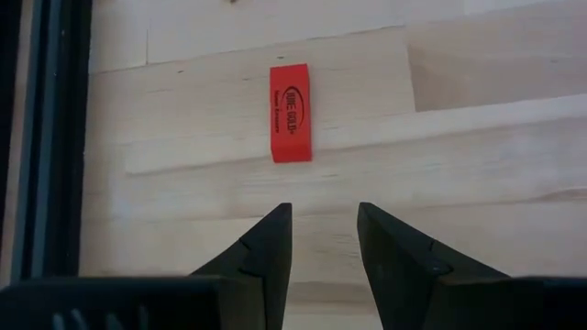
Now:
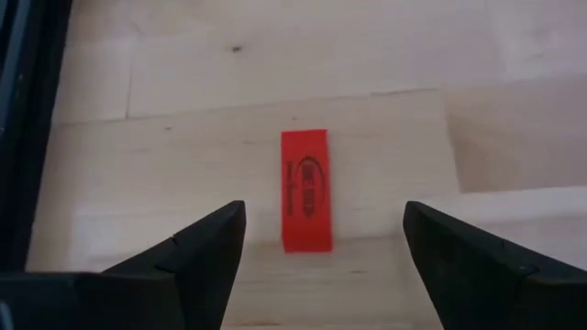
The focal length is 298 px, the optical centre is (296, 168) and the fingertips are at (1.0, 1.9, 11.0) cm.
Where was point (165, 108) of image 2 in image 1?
[177, 55]
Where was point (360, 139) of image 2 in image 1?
[335, 71]
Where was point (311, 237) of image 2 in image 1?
[294, 150]
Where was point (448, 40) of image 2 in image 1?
out of view
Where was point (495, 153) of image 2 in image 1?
[445, 77]
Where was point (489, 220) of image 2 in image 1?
[436, 133]
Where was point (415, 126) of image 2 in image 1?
[380, 59]
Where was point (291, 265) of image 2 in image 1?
[279, 172]
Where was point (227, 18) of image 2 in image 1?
out of view
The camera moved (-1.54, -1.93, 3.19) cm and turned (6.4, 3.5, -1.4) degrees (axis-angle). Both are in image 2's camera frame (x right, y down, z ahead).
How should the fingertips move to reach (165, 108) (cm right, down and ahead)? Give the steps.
Same point in image 1: (177, 55)
Lens distortion: small
With the camera's turn undone = (177, 55) rotated by (-6.4, -3.5, 1.4) degrees = (162, 86)
Parallax in y = 86 − 108 = -22 px
Pixels from centre = 86 − 168 = -82 px
Depth = (focal length × move down − pixels from centre × move ahead) ÷ parallax = (298 × (-1.93) − (-82) × 3.19) ÷ (-22) = (-575.14 − (-261.58)) ÷ (-22) = -313.56 ÷ (-22) = 14.3 cm
Right of the camera = (x − centre x) × depth ÷ focal length = (165 − 296) × 14.3 ÷ 298 = -6.3 cm
Down from the camera = (y − centre y) × depth ÷ focal length = (108 − 168) × 14.3 ÷ 298 = -2.9 cm
From the fingertips = (right, down, depth) − fingertips = (-6.3, -2.9, 14.3) − (1.0, 1.9, 11.0) = (-7.3, -4.8, 3.3) cm
Between the fingers? no
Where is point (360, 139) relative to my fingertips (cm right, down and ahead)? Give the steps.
Same point in image 1: (335, 71)
Lens distortion: small
With the camera's turn undone = (335, 71) rotated by (-6.4, -3.5, 1.4) degrees = (318, 108)
Parallax in x = 318 − 360 = -42 px
Pixels from centre = 318 − 296 = 22 px
Depth = (focal length × move right − pixels from centre × move ahead) ÷ parallax = (298 × (-1.54) − 22 × 3.19) ÷ (-42) = (-458.92 − 70.18) ÷ (-42) = -529.1 ÷ (-42) = 12.6 cm
Right of the camera = (x − centre x) × depth ÷ focal length = (360 − 296) × 12.6 ÷ 298 = 2.7 cm
Down from the camera = (y − centre y) × depth ÷ focal length = (139 − 168) × 12.6 ÷ 298 = -1.2 cm
From the fingertips = (right, down, depth) − fingertips = (2.7, -1.2, 12.6) − (1.0, 1.9, 11.0) = (1.7, -3.1, 1.6) cm
Between the fingers? no
